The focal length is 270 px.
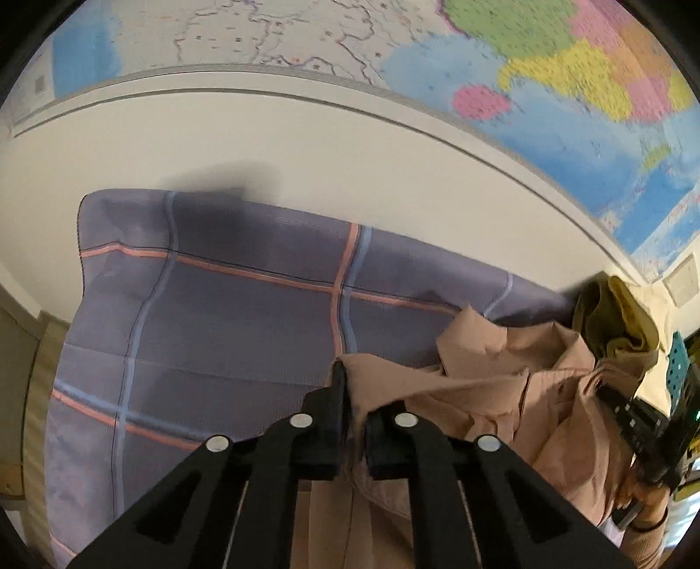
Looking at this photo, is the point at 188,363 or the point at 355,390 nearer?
the point at 355,390

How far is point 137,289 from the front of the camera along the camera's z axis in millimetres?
175

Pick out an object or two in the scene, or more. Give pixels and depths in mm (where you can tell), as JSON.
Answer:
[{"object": "tan shirt", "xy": [516, 394]}, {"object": "wall map", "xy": [547, 66]}, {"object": "purple plaid sheet", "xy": [210, 315], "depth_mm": 187}]

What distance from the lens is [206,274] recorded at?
211mm

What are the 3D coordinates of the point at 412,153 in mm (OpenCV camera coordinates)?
(41, -97, 157)

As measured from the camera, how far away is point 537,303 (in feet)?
0.866

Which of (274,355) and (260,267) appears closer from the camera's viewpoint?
(274,355)

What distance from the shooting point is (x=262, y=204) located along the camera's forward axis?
0.195m

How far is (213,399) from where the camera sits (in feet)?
0.504

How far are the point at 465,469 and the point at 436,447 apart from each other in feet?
0.048

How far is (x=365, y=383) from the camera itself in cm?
10.1

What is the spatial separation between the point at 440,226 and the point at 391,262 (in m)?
0.053

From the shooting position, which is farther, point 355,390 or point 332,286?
point 332,286

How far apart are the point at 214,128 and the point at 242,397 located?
0.187 meters

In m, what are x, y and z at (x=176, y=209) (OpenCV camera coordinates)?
(-0.149, -0.075, 0.181)

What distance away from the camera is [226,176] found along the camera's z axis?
0.569 ft

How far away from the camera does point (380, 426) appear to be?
0.080 m

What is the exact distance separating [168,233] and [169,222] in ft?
0.041
